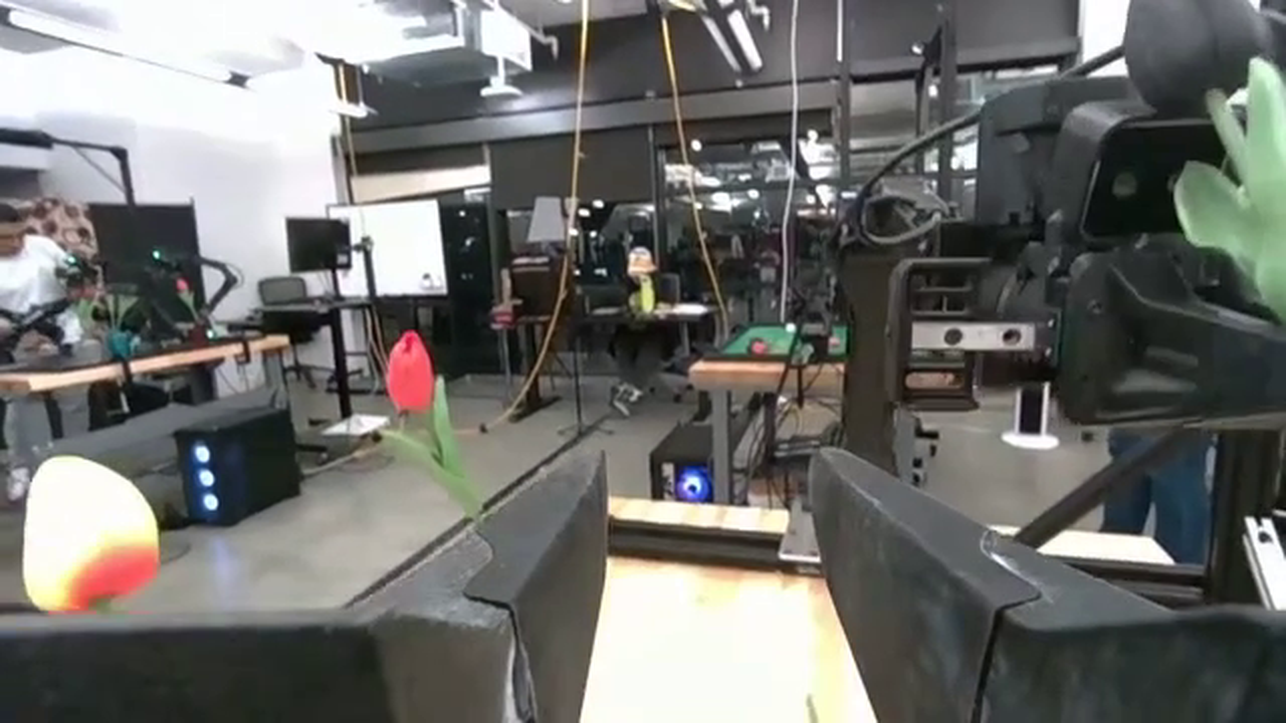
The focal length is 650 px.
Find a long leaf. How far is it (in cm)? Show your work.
Pixel: (404, 442)
Endpoints: (390, 430), (481, 508)
Apparent size = √((481 - 390)² + (508 - 430)²) = 120 px
Real size ≈ 9.0 cm
Distance from the camera = focal length · real size / apparent size = 650 · 9.0 / 120 = 48.8 cm
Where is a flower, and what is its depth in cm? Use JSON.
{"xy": [91, 535], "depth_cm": 18.8}
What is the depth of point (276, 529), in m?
3.10
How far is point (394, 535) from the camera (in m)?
2.98
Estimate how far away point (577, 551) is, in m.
0.08
